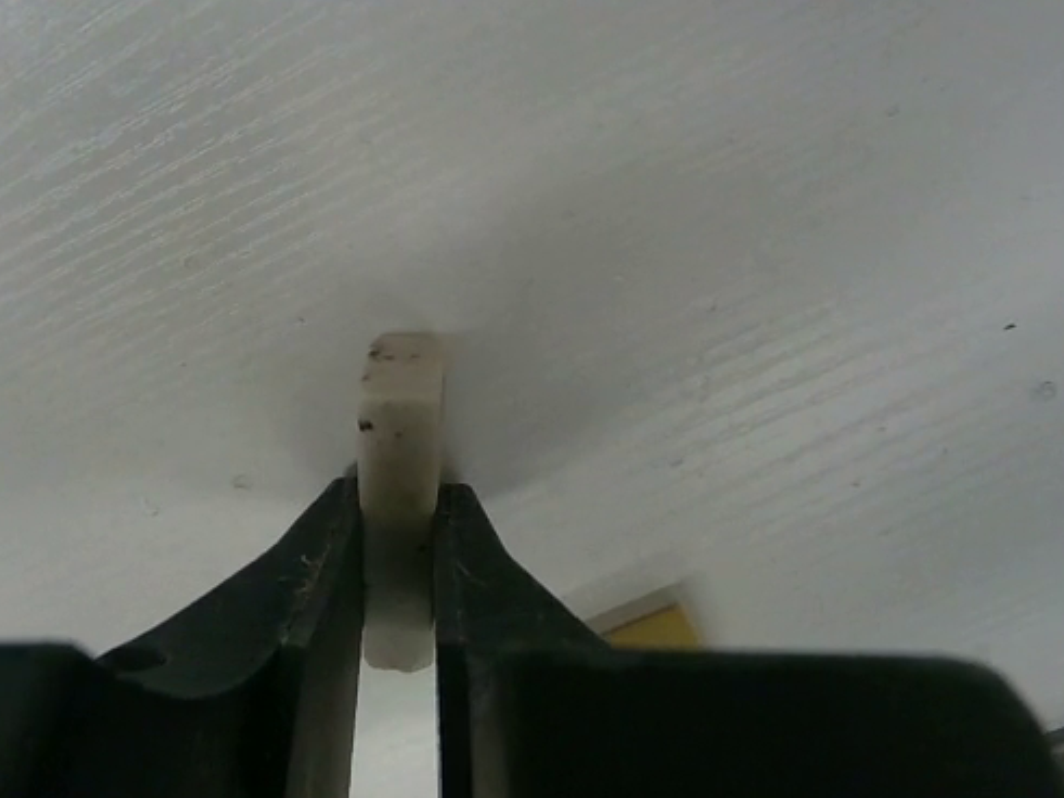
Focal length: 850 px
The physical width of the pale eraser comes out to 1 centimetre.
The 3D distance between the worktop @ (742,172) and the pale eraser @ (404,400) comes to 6 centimetres.
Along its longest axis, the pale eraser measures 6 centimetres.
